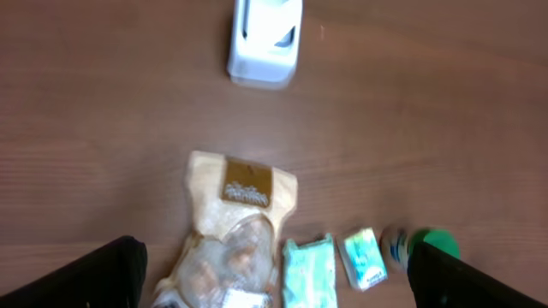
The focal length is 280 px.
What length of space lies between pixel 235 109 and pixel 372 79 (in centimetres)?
25.5

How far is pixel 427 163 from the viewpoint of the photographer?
49.5 centimetres

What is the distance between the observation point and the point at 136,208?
0.35 m

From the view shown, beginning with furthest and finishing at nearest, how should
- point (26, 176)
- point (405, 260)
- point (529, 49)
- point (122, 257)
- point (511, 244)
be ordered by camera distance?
1. point (529, 49)
2. point (511, 244)
3. point (405, 260)
4. point (26, 176)
5. point (122, 257)

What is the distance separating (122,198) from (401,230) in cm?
39.3

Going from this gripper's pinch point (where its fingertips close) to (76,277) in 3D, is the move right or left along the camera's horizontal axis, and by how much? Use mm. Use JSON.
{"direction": "left", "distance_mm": 47}

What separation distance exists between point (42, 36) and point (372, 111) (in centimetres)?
49.0

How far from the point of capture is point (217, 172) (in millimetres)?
368

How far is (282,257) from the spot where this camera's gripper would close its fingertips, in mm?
314

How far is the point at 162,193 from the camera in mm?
359

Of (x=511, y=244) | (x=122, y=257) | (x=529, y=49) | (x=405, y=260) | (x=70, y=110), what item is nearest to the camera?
(x=122, y=257)

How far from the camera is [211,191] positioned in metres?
0.35

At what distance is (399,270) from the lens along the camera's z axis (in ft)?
1.45

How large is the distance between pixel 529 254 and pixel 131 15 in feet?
2.64

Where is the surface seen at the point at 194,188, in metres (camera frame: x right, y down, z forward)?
(-0.104, 0.044, 0.358)

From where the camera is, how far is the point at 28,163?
323mm

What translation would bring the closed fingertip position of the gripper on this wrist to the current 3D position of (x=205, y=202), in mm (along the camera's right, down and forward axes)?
(-86, 25, 250)

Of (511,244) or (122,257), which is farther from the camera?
(511,244)

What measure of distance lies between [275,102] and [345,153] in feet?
0.46

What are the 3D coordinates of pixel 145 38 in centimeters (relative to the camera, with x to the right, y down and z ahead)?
(-18.3, -16.4, 38.9)

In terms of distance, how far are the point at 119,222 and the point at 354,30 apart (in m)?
0.48

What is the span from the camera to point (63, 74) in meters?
0.35

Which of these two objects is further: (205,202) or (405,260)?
(405,260)

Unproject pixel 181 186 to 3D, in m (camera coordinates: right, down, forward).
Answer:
(-0.123, 0.041, 0.368)

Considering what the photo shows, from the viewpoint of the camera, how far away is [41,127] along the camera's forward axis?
1.093 feet

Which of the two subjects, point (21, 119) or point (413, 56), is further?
point (413, 56)

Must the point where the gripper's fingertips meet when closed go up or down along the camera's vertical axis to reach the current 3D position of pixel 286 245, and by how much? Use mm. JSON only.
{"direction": "down", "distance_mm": 88}
